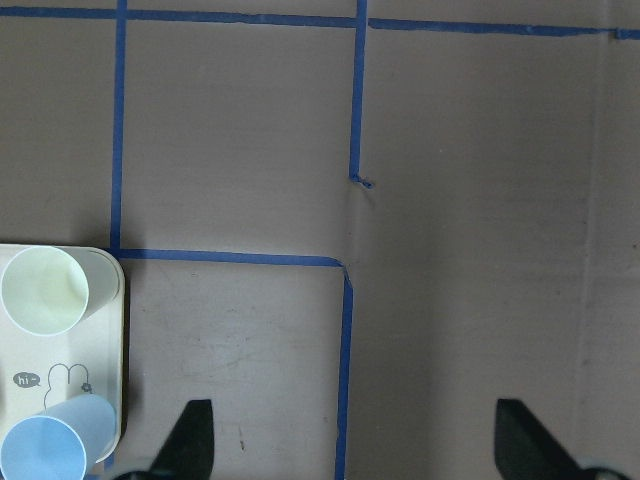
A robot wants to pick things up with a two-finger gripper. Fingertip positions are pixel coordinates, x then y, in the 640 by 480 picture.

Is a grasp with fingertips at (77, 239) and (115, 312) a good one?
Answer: Yes

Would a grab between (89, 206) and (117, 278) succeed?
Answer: No

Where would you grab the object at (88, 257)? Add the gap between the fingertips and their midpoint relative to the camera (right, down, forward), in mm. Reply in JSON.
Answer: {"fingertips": [[75, 245], [110, 313]], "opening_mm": 70, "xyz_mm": [-210, 34, 423]}

